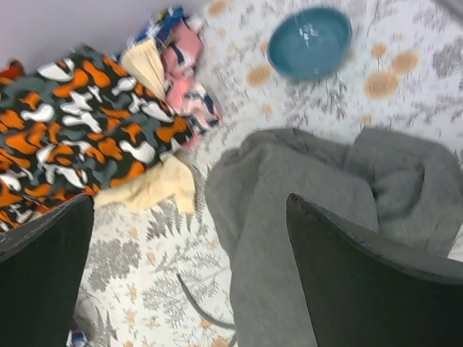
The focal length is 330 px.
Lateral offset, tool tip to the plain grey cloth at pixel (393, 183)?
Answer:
23.1 cm to the right
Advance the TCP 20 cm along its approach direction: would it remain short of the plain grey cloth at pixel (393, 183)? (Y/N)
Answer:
N
